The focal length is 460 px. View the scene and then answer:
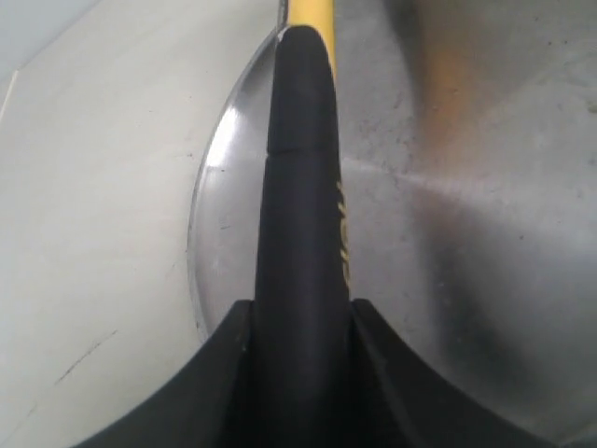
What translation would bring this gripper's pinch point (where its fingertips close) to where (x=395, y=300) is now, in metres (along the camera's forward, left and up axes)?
(0.036, -0.032, 0.002)

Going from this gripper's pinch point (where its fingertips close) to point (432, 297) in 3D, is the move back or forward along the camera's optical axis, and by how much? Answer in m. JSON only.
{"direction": "forward", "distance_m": 0.029}

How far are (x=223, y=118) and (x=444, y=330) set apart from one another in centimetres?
15.1

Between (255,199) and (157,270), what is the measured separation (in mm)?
89

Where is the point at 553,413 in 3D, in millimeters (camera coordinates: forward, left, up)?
(112, -62, -50)

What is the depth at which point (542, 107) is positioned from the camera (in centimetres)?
14.4

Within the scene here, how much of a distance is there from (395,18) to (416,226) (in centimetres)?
9.0

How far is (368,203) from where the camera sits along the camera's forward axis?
0.18m

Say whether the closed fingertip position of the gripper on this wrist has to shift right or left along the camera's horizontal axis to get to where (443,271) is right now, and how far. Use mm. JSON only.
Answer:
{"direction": "right", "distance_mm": 46}

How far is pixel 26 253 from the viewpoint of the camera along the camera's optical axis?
404mm

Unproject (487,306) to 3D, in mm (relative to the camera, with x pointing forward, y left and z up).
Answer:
(137, -56, -30)

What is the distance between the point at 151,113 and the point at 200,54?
0.186 feet

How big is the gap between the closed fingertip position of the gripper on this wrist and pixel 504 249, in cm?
6.7

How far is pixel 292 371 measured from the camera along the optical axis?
88 mm

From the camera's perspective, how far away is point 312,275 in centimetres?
9.7

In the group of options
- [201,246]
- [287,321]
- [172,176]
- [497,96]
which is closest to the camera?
[287,321]

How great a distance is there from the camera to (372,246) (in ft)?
0.56

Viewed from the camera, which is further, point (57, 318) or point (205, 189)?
point (57, 318)

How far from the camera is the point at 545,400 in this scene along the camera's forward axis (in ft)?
0.38

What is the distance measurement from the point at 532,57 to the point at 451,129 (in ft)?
0.11

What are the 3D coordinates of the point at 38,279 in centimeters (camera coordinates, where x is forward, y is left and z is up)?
(36.9, 20.5, -5.9)

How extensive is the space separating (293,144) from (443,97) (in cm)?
8.2

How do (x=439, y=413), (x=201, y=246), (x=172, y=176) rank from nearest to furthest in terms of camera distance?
(x=439, y=413), (x=201, y=246), (x=172, y=176)

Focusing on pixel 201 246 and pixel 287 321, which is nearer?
pixel 287 321

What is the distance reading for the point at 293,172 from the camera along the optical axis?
0.360 feet

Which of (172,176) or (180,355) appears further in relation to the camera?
(172,176)

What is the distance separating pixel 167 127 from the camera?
0.31 m
